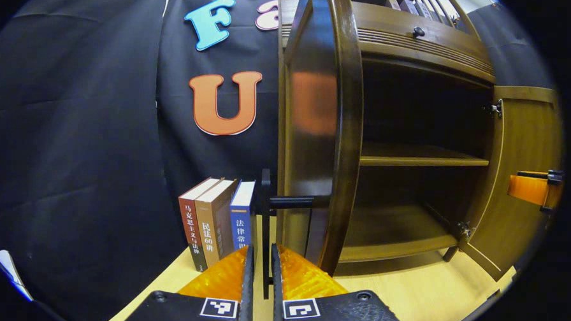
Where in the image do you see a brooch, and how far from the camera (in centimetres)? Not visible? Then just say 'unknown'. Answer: unknown
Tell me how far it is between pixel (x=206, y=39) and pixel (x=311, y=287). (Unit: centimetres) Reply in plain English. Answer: Estimated: 97.3 cm.
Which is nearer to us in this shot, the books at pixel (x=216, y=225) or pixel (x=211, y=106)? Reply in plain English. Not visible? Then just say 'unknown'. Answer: The closer one is the books at pixel (x=216, y=225).
